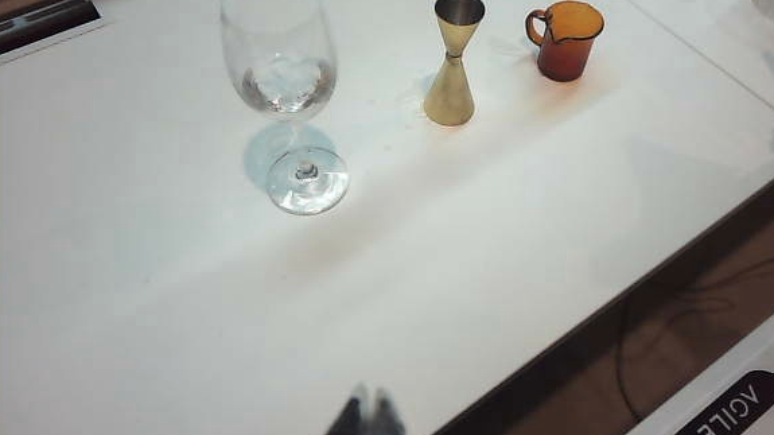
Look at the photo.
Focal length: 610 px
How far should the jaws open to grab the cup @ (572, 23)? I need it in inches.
around 2.5 in

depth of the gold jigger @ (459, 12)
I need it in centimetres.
around 52.6 cm

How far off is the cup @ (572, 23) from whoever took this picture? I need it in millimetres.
around 617 mm

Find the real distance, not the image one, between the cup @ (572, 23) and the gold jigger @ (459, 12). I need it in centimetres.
around 15.0 cm

